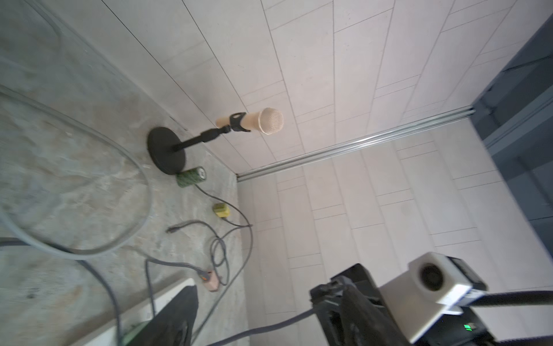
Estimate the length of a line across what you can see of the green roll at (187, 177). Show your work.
Real size: about 7.5 cm
Edges: (177, 181), (205, 172)
Size in pixels = sqrt((205 - 177)^2 + (181 - 172)^2) = 29 px
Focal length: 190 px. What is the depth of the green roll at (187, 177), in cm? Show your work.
Distance = focal length * real size / size in pixels = 190 * 7.5 / 29 = 49.1 cm
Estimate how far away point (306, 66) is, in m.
0.477
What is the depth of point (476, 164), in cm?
67.5
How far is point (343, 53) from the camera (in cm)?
45.8
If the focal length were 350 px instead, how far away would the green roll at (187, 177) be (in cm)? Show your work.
Distance = focal length * real size / size in pixels = 350 * 7.5 / 29 = 90.5 cm
